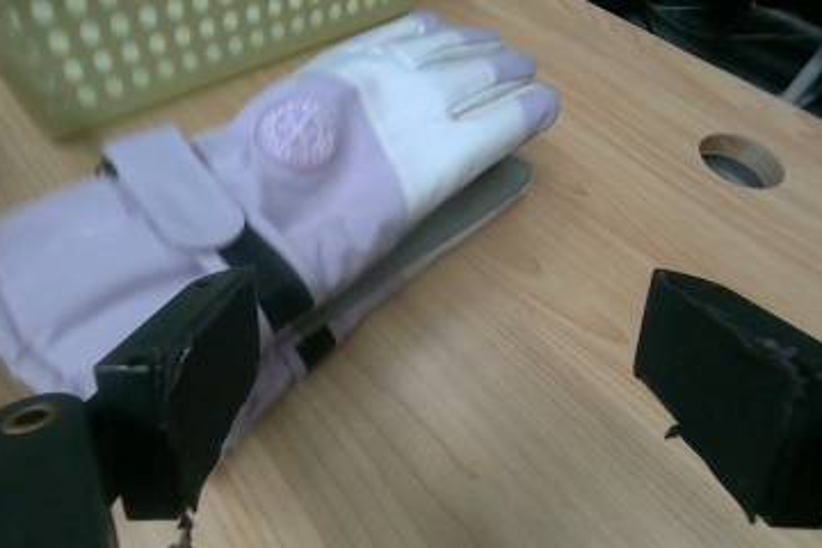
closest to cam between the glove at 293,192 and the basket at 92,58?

glove

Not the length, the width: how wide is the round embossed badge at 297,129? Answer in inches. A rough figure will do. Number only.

1

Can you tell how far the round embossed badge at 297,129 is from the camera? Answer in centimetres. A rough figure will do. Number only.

18

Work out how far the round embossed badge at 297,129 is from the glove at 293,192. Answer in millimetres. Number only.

25

